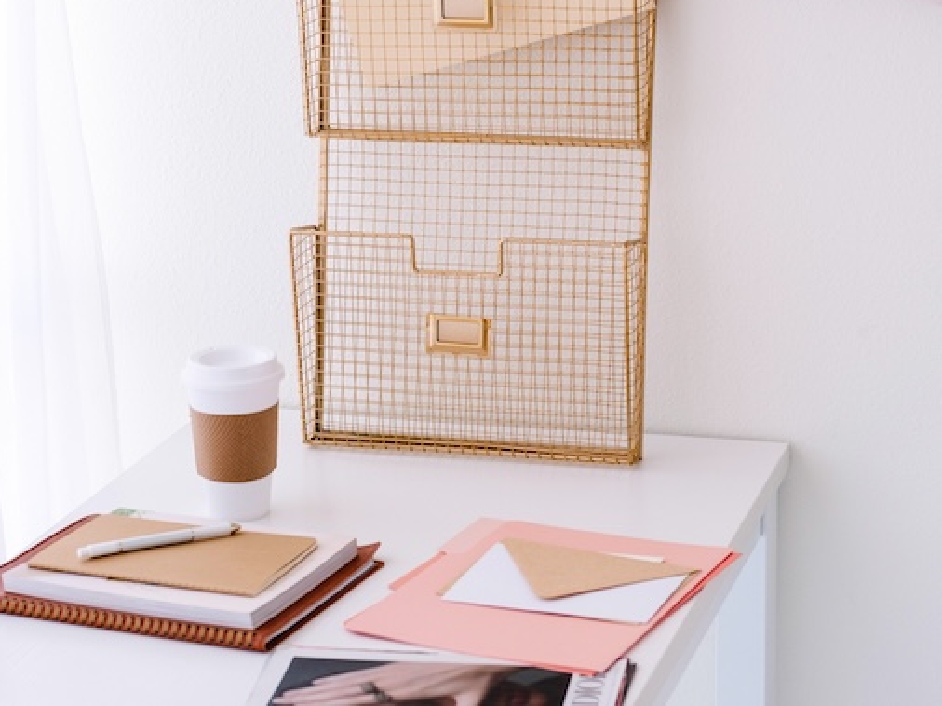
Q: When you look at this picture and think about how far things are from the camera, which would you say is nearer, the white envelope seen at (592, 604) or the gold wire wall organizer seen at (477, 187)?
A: the white envelope
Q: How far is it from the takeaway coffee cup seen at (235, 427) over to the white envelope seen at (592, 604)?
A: 0.36 metres
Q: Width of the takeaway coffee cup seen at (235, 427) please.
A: 0.07 metres
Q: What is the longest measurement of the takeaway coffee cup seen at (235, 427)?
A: 0.15 metres
